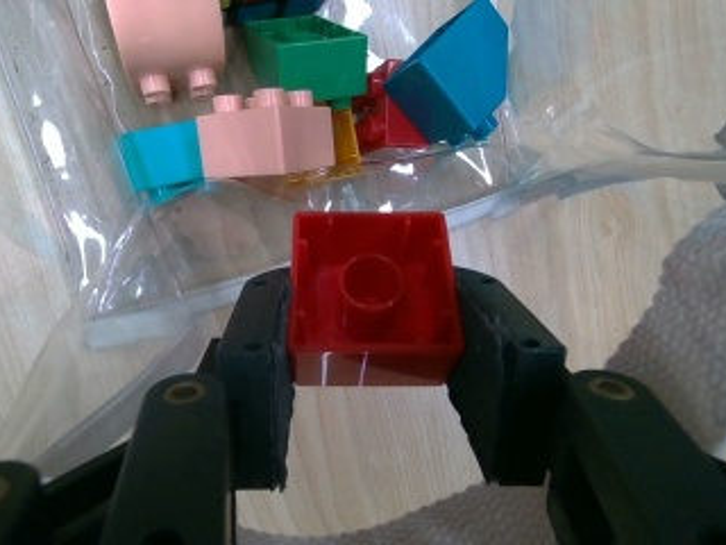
Guess how far the red toy brick located at 370,298 is from the lens. In cm, please.

9.5 centimetres

Is the surface at 402,334 or the surface at 436,432 the nearer one?

The surface at 402,334

how far away is the surface at 620,294 from the camera in this shot
In cm, please.

27.3 centimetres

From where this photo was taken, how far away is the surface at 336,85, in cm?

16.6 centimetres

Distance of the surface at 609,200 from the lens, in cm?

26.2 centimetres

Distance between the surface at 600,253 and the red toy brick located at 370,298 please
In cm, please.

20.9 centimetres

What's the distance from my viewpoint to the surface at 55,194, in cm?

17.6 centimetres

What distance separates the surface at 600,253 from the camera, in cm?

26.5 centimetres

